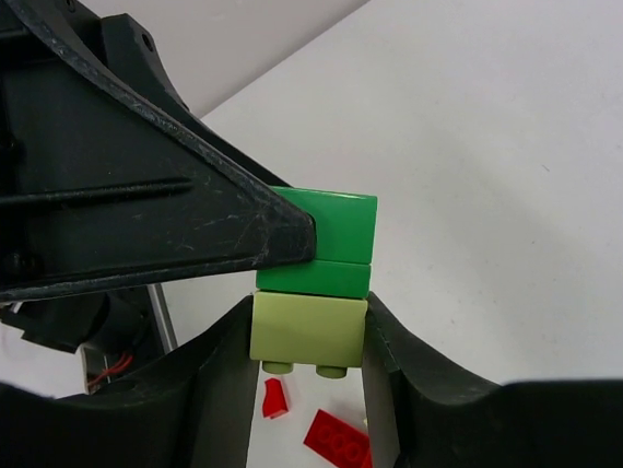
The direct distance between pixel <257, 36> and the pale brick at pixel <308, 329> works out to 0.604 m.
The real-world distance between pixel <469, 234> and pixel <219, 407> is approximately 0.368 m.
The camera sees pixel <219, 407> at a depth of 0.084 m.
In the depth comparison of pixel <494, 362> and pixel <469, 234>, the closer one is pixel <494, 362>.
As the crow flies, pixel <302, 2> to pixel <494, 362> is 0.542 m.
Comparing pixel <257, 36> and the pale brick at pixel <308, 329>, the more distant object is pixel <257, 36>.
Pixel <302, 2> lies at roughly 0.624 m from the camera.
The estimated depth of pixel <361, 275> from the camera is 0.120 m.
